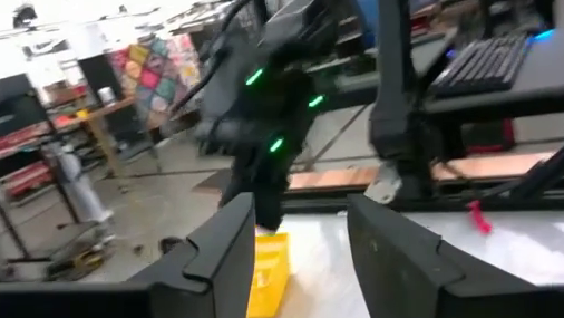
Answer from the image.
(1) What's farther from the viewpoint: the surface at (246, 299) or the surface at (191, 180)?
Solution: the surface at (191, 180)
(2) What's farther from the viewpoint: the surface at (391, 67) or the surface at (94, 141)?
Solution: the surface at (94, 141)
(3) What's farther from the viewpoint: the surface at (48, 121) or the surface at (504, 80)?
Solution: the surface at (48, 121)
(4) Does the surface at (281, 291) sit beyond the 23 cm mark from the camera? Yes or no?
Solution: yes
